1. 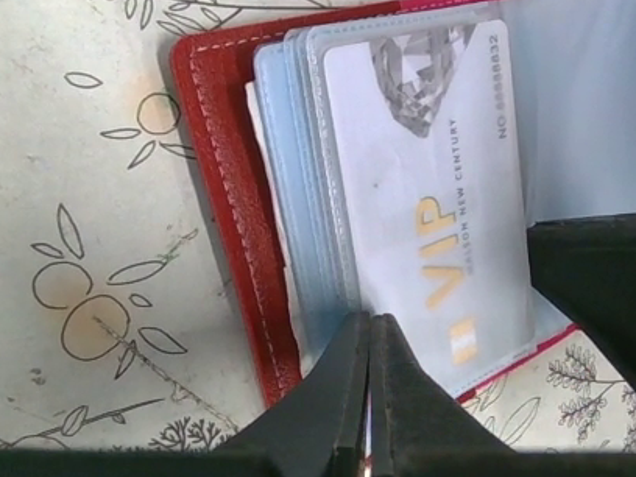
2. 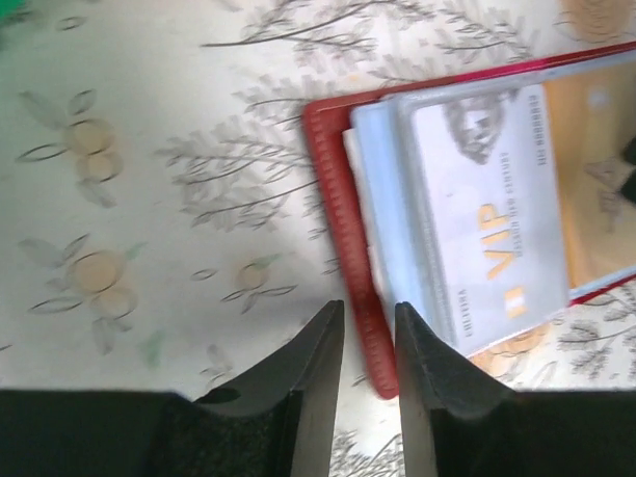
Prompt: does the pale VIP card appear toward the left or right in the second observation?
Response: Right

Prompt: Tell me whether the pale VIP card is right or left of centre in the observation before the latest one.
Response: Right

